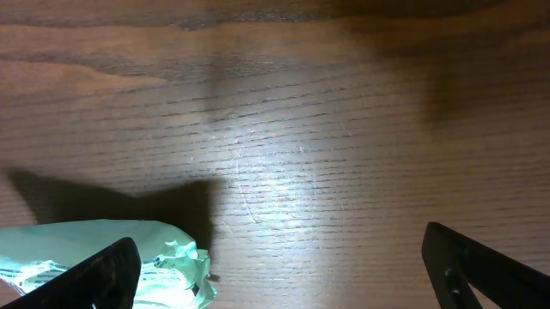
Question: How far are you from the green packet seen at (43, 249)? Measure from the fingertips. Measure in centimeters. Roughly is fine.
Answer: 12

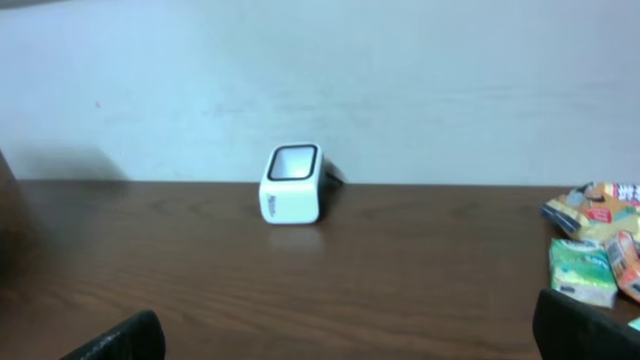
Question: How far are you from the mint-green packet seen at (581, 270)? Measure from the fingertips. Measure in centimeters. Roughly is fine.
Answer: 36

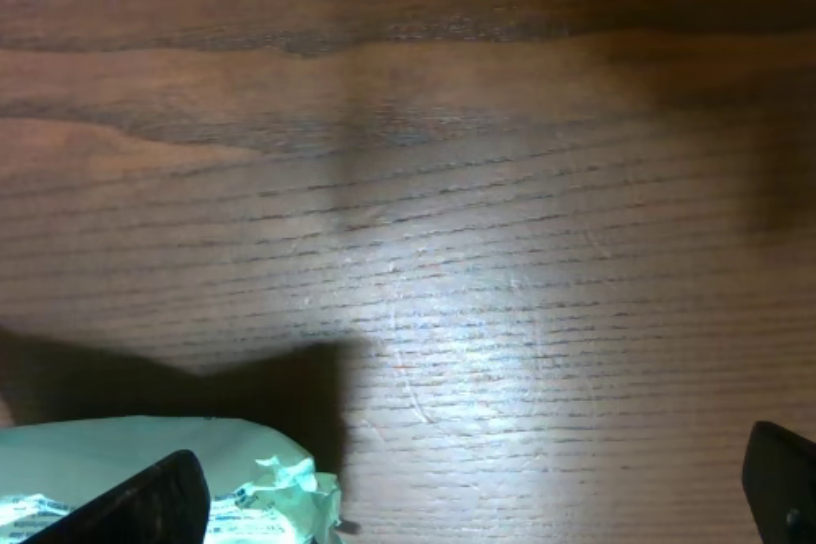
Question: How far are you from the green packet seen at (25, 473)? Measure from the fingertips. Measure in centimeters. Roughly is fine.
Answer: 12

